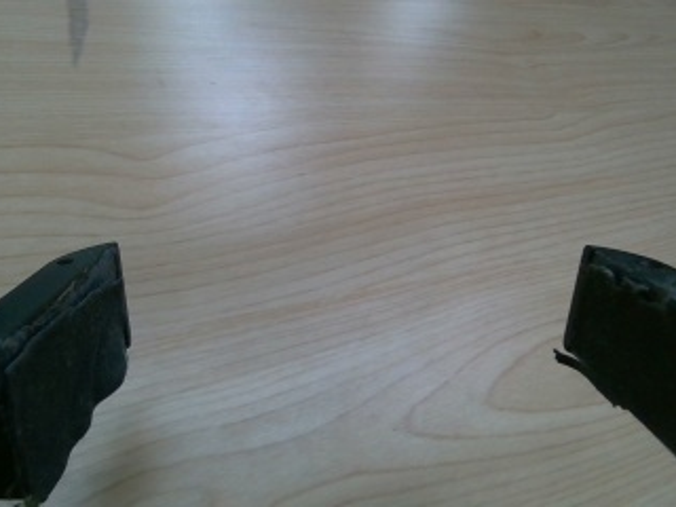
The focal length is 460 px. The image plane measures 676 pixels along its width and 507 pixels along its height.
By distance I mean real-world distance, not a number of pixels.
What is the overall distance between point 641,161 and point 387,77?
14.0 cm

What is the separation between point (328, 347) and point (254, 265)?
0.036m

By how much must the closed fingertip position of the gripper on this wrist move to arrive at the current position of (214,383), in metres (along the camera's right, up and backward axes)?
(-0.033, -0.033, -0.008)

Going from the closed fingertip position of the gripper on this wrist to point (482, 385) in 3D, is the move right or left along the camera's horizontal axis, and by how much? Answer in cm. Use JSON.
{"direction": "right", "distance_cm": 4.2}

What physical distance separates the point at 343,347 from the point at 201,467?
0.051m

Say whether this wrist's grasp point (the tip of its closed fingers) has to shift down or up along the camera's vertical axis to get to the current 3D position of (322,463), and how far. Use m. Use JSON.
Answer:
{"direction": "down", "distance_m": 0.051}

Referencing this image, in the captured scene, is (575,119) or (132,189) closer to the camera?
(132,189)

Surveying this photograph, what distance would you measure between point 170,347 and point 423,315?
7.9 cm

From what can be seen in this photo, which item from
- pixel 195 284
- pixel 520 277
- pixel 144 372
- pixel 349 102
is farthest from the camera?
pixel 349 102

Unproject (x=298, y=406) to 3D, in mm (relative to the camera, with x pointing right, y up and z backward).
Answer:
(-11, -41, -122)

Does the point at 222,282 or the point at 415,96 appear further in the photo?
the point at 415,96

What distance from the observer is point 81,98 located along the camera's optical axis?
0.177 meters

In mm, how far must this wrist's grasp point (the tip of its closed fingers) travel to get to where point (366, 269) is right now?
47

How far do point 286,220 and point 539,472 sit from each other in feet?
0.353

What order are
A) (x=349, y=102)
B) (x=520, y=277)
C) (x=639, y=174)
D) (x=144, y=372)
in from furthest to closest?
(x=639, y=174) → (x=349, y=102) → (x=520, y=277) → (x=144, y=372)

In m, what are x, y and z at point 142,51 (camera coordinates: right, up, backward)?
(-0.092, 0.095, -0.208)

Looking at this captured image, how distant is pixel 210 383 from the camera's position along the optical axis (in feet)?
0.391

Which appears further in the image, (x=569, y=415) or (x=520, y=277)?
(x=520, y=277)

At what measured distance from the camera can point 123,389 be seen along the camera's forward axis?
112 millimetres

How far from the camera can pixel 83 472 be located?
0.099 m

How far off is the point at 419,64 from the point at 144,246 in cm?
19.5

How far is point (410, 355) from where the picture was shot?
141 millimetres

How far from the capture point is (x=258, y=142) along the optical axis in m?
0.187

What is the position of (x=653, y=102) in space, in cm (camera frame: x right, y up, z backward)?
(20.0, 9.6, -30.8)

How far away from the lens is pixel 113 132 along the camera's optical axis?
0.170 meters

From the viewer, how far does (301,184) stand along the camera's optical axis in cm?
17.7

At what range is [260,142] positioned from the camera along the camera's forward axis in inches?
7.37
